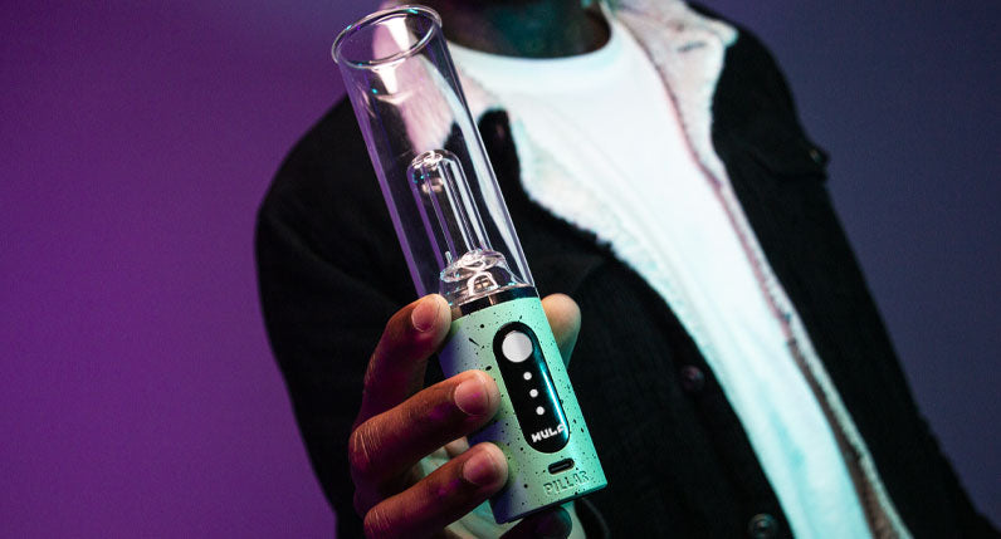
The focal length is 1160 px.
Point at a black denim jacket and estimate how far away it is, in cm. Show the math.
Pixel: (619, 329)
Edge pixels: (257, 254), (906, 385)
Span in the image = √((906 − 257)² + (385 − 254)²) = 662 px
Real span ≈ 42.9 cm
Distance = focal length × real span ÷ span in the image = 1160 × 42.9 ÷ 662 = 75.2 cm
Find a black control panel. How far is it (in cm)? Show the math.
Pixel: (531, 387)
Edge pixels: (507, 324), (555, 451)
Span in the image = √((555 − 507)² + (451 − 324)²) = 136 px
Real span ≈ 5.7 cm
Distance = focal length × real span ÷ span in the image = 1160 × 5.7 ÷ 136 = 48.6 cm
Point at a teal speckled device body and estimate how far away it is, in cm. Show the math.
Pixel: (507, 422)
Edge pixels: (487, 307), (560, 503)
Span in the image = √((560 − 487)² + (503 − 307)²) = 209 px
Real span ≈ 8.8 cm
Distance = focal length × real span ÷ span in the image = 1160 × 8.8 ÷ 209 = 48.8 cm
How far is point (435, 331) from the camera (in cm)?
48.6
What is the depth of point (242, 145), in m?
1.028
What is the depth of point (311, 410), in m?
0.742
